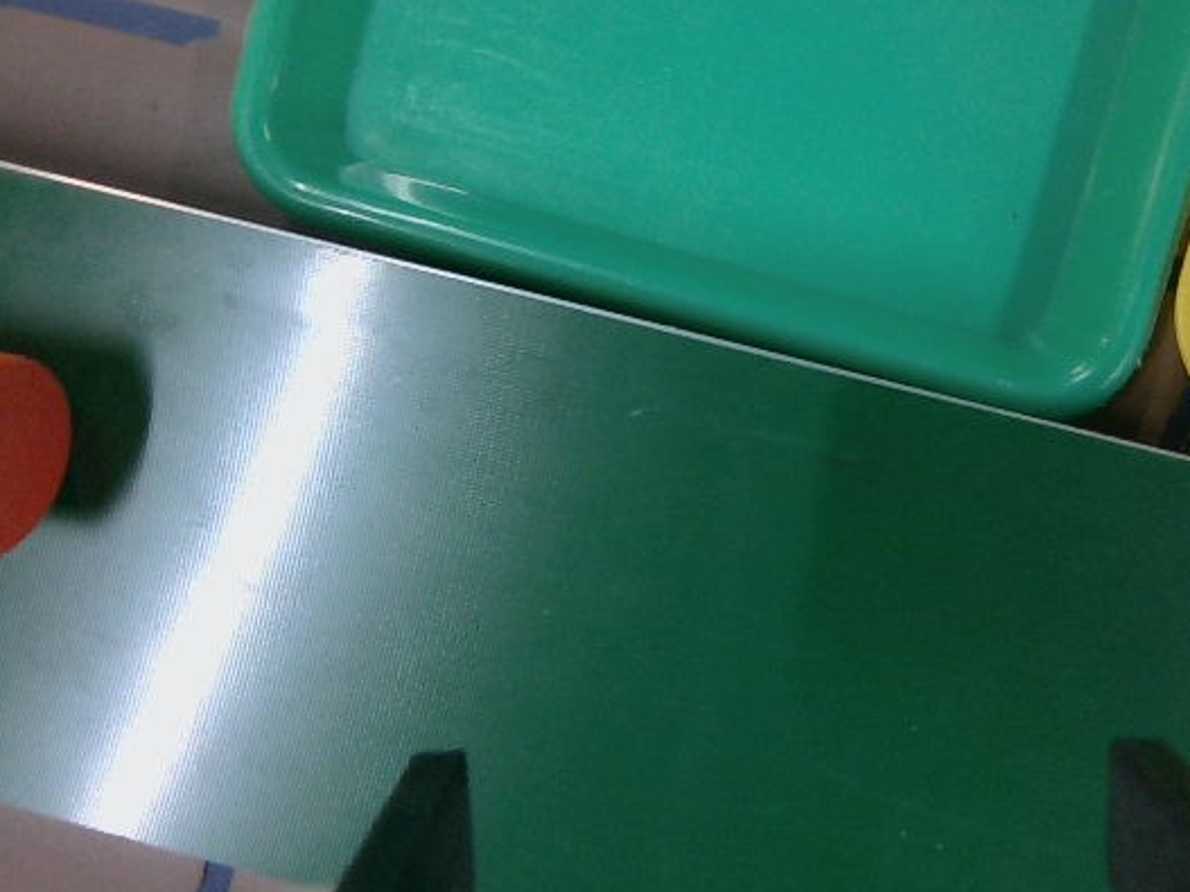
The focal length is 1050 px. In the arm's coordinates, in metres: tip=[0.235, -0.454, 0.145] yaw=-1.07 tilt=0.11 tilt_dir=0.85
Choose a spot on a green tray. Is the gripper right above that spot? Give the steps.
Green tray: pixel (843, 107)
Spot straight below the gripper: (771, 640)
Offset right in the picture ~ 0.023 m
Offset up in the picture ~ 0.137 m
Picture right, in the arm's axes = (cos(yaw), sin(yaw)) = (cos(-1.07), sin(-1.07)) = (0.480, -0.877)
Picture up, in the arm's axes = (-sin(yaw), cos(yaw)) = (0.877, 0.480)
Move = offset right * picture right + offset up * picture up = 0.023 * (0.480, -0.877) + 0.137 * (0.877, 0.480) = (0.131, 0.046) m
New position = tip + move = (0.235, -0.454) + (0.131, 0.046) = (0.366, -0.408) m
Length of the move = sqrt(0.131**2 + 0.046**2) = 0.139 m
Lined up (within 0.02 m)? 0.139 >= 0.02, so no
